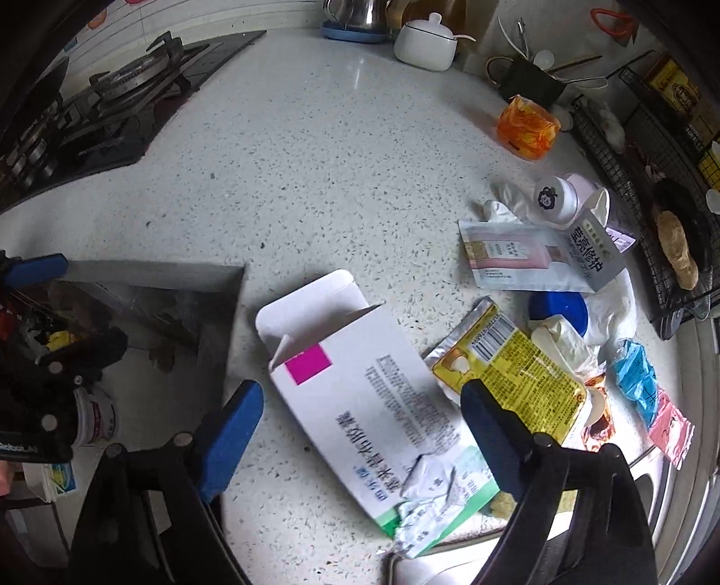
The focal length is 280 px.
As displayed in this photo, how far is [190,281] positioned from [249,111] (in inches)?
6.17

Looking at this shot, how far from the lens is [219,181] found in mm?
148

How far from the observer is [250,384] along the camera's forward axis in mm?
97

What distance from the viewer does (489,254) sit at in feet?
0.477

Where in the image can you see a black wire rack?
[643, 189]

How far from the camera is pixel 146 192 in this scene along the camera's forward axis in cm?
13.8

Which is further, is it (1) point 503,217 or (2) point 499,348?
(1) point 503,217

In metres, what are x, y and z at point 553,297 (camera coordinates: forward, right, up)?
(0.131, 0.113, 0.006)

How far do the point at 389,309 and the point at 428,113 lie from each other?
208mm

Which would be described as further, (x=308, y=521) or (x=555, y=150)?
(x=555, y=150)

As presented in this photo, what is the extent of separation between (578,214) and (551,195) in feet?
0.084

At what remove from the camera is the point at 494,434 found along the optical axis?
7.7 centimetres

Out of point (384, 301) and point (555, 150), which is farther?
point (555, 150)

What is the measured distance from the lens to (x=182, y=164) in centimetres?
14.9

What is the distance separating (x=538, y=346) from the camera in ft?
0.410

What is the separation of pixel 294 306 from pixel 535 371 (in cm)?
12.5

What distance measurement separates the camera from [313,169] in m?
0.160

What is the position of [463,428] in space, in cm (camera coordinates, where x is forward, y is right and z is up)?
(9.6, 4.1, -4.8)
